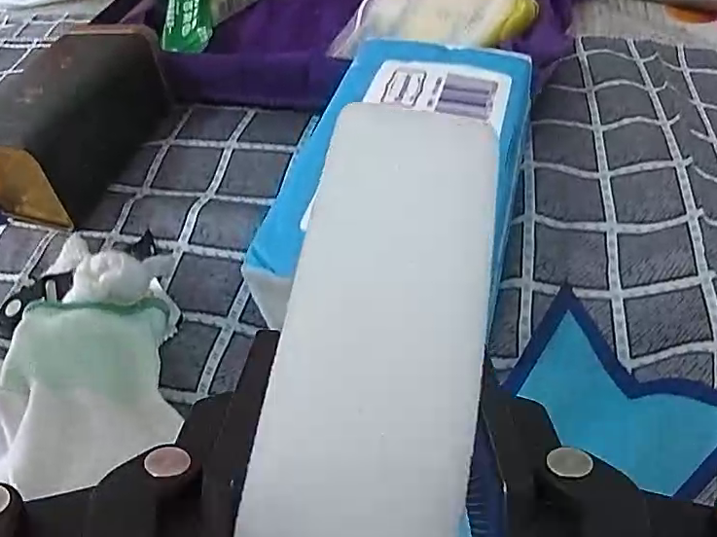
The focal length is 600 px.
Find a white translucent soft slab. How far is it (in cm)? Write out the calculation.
Location: (376, 362)
Endpoints: (280, 335), (481, 375)
Size in the image = √((481 − 280)² + (375 − 335)²) = 205 px
Actual size ≈ 3.0 cm
Distance from the camera = focal length × actual size ÷ size in the image = 600 × 3.0 ÷ 205 = 8.8 cm
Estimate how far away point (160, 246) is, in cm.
29.4
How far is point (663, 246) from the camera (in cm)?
26.0
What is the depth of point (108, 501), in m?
0.067
